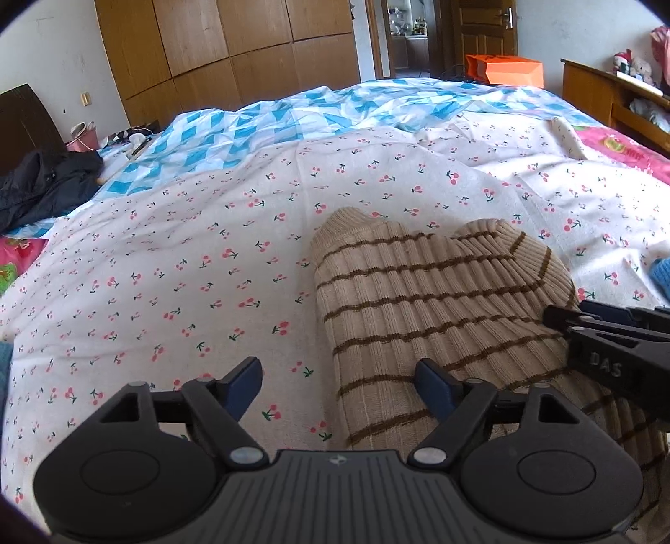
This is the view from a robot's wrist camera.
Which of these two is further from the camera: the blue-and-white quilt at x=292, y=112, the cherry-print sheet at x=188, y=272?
I'd go with the blue-and-white quilt.

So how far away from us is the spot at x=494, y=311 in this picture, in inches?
About 6.6in from the camera.

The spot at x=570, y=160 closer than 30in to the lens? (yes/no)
yes

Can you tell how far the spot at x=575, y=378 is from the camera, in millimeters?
121mm from the camera.

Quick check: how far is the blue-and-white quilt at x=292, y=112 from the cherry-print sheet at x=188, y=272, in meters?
Looks like 0.498m.

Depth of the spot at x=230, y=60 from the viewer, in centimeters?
I'd say 156.8cm.

